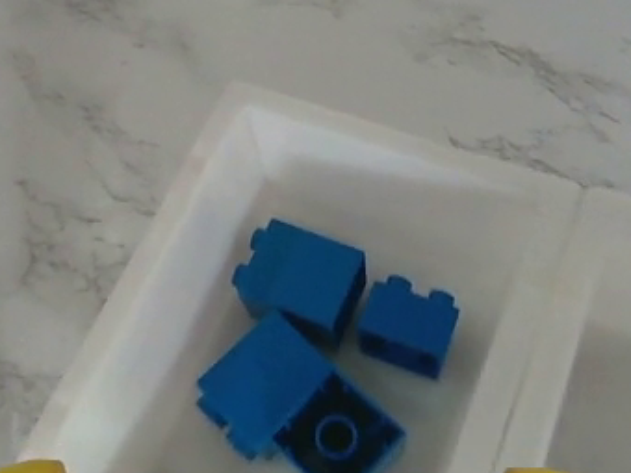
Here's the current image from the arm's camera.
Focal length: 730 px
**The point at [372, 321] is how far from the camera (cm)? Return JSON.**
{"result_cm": 25.6}

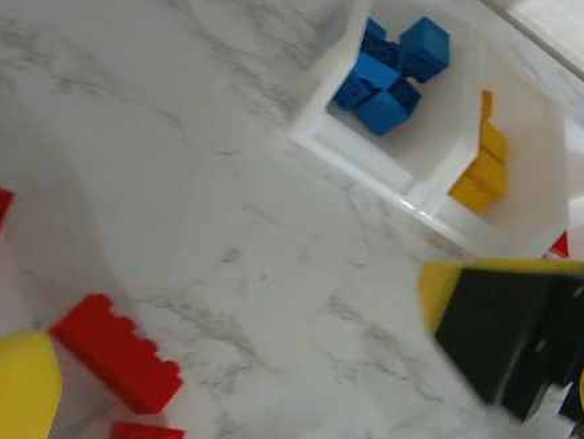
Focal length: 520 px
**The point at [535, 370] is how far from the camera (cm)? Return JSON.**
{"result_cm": 19.5}

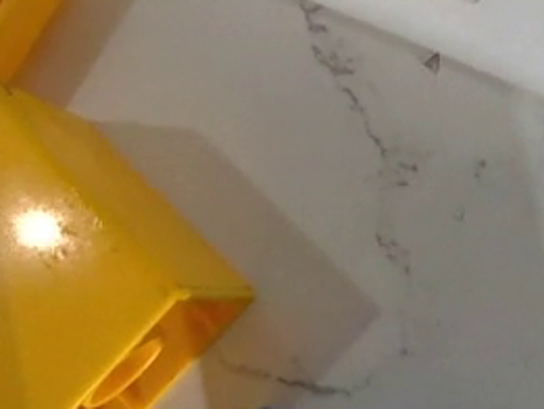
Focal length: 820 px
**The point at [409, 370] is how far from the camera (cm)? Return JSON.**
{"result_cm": 11.3}

